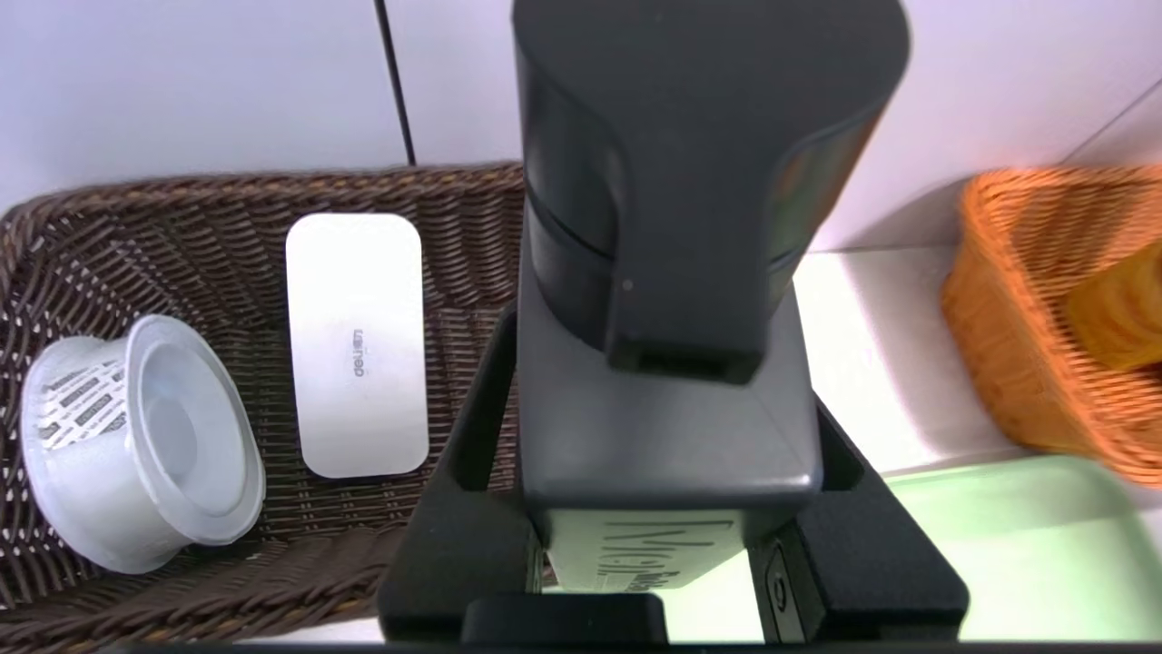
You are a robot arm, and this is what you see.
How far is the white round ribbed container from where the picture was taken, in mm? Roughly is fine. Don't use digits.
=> two hundred twenty-one millimetres
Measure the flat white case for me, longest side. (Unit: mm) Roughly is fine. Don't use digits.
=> one hundred thirty-one millimetres
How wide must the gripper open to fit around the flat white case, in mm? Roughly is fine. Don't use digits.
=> sixty-one millimetres
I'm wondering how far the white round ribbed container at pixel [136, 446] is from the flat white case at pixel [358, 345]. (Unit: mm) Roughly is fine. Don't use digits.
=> ninety-four millimetres
